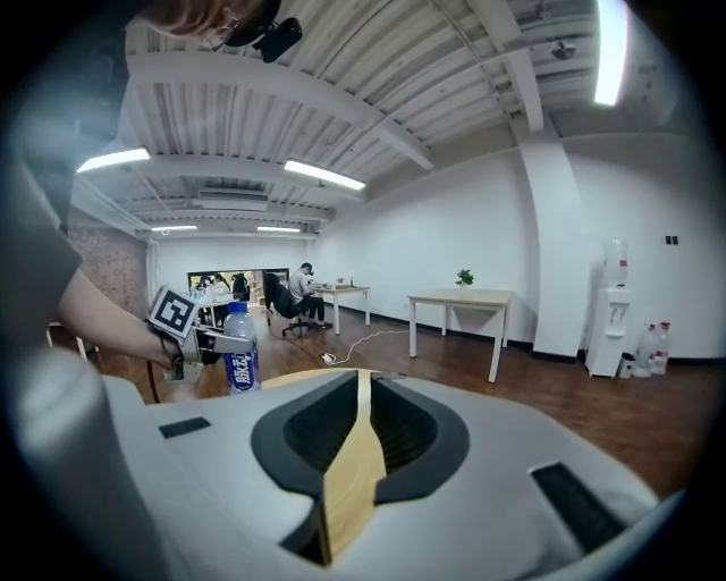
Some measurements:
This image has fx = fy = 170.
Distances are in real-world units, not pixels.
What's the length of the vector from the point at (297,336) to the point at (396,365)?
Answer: around 1644 millimetres
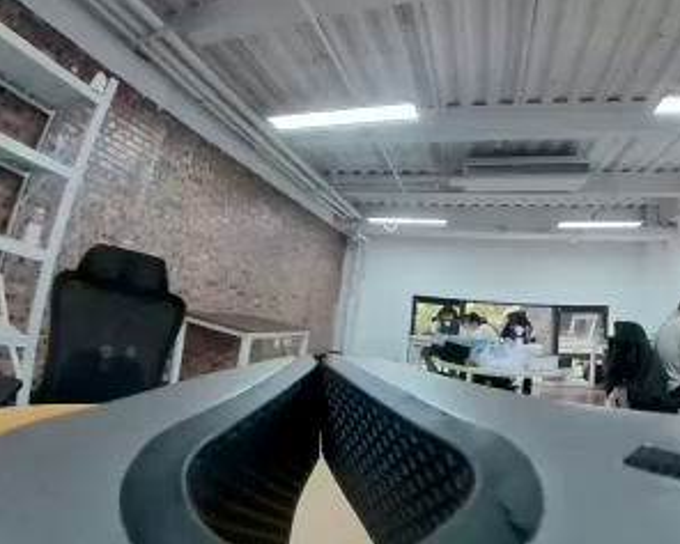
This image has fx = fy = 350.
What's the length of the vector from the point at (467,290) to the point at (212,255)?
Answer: around 3728 millimetres
